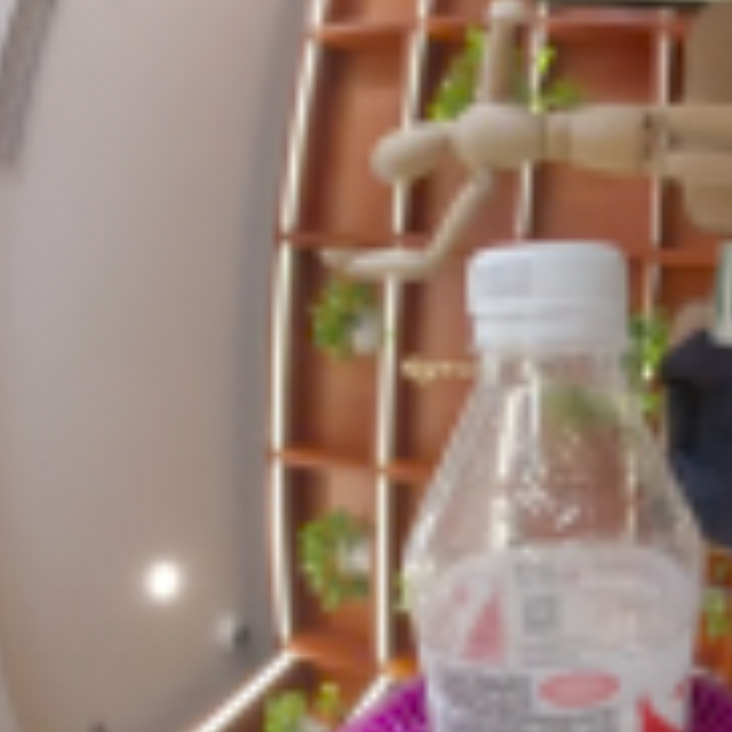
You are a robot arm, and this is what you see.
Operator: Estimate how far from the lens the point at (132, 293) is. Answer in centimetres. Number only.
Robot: 208.3
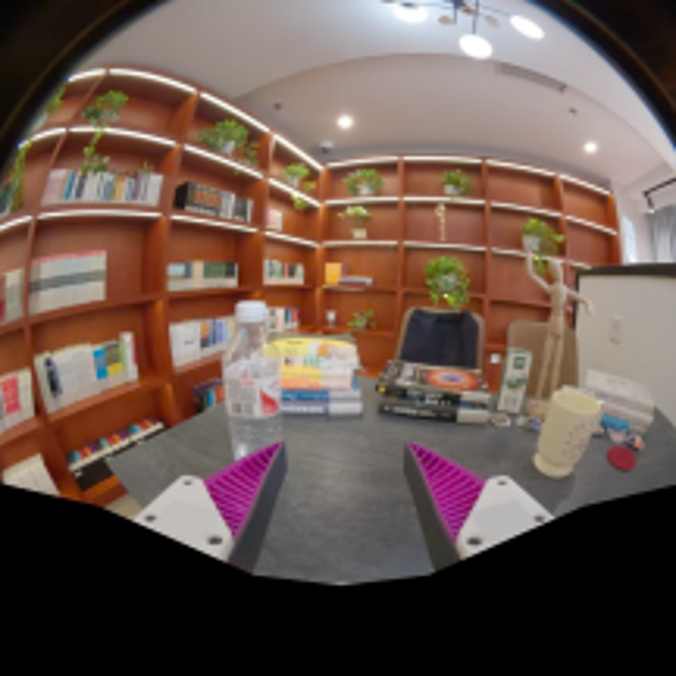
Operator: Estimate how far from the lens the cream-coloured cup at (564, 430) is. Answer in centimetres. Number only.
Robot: 25.1
